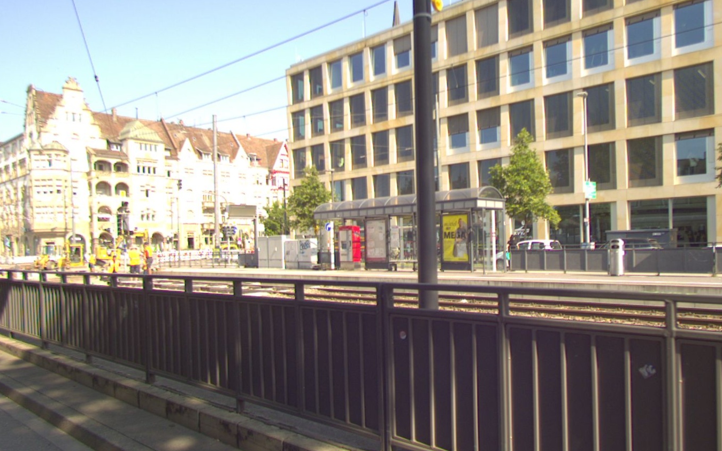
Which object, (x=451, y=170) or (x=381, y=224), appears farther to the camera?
(x=451, y=170)

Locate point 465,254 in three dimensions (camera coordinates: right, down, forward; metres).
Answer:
(3.94, 1.07, 19.84)

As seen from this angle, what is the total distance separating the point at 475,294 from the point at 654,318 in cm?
571

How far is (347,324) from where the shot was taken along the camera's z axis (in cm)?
725

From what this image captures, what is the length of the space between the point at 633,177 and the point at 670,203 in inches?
108

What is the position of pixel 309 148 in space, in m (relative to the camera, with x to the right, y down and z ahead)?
(-4.93, -7.39, 53.76)

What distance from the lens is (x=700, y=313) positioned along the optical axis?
10159 mm

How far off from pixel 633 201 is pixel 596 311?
24.8 m

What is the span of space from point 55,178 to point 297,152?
41.2 metres

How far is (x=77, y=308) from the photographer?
5.98 m

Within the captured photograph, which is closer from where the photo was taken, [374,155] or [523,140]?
[523,140]

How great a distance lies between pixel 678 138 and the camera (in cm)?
3100

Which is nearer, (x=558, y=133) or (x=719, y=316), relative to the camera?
(x=719, y=316)

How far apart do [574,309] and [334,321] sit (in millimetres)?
6741

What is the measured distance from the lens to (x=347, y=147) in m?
49.9

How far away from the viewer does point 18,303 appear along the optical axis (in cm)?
748

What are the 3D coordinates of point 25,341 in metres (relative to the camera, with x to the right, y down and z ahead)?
(-4.61, 1.56, 7.54)

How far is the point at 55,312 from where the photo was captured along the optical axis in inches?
251

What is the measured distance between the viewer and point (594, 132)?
3444cm

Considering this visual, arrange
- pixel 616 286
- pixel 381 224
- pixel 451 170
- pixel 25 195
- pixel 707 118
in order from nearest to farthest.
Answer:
pixel 616 286 → pixel 381 224 → pixel 707 118 → pixel 451 170 → pixel 25 195

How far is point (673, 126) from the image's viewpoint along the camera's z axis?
1217 inches

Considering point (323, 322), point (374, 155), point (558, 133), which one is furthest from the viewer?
point (374, 155)

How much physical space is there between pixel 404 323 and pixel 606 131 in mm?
31732
